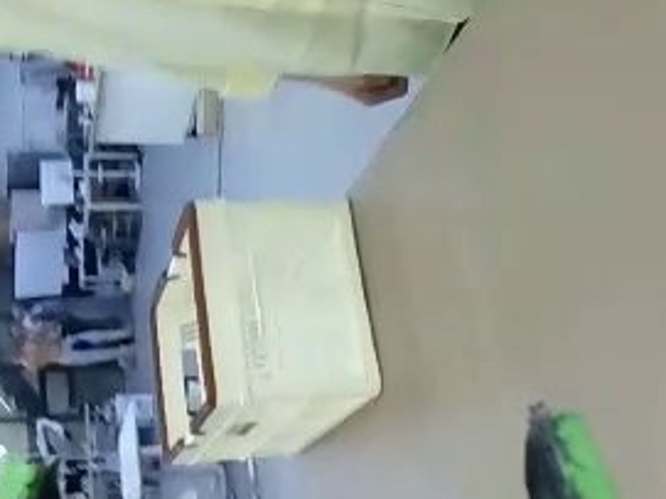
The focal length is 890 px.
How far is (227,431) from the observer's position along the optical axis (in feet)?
3.575

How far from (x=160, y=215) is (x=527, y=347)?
4892 mm

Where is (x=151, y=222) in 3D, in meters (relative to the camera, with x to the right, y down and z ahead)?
(-1.129, -0.163, 5.429)

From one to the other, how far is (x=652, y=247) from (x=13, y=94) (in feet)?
16.767

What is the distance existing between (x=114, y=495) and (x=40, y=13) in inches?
196.11

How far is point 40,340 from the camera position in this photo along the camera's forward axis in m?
5.206

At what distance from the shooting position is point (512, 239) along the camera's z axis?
29.04 inches

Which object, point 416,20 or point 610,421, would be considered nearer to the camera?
point 610,421

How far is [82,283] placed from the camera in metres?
5.294

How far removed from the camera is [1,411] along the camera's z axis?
5.113 metres

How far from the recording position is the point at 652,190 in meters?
0.566

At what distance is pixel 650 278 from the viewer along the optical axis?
1.881 feet

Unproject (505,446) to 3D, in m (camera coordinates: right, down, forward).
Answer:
(0.151, 0.173, 0.757)

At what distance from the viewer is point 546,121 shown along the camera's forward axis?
0.681 meters

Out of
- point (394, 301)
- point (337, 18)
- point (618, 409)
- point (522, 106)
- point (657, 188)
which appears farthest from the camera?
point (394, 301)

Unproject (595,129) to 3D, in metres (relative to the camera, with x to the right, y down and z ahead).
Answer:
(0.192, -0.086, 0.623)

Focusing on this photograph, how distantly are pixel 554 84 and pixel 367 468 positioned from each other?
1.870 feet

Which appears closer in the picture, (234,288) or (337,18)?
(337,18)

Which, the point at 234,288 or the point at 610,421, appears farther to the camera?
the point at 234,288

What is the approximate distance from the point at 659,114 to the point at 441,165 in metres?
0.325

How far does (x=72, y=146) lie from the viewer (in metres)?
5.242

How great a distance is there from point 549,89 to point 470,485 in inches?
14.83

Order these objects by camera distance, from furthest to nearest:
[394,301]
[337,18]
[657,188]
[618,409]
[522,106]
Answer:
[394,301]
[337,18]
[522,106]
[618,409]
[657,188]
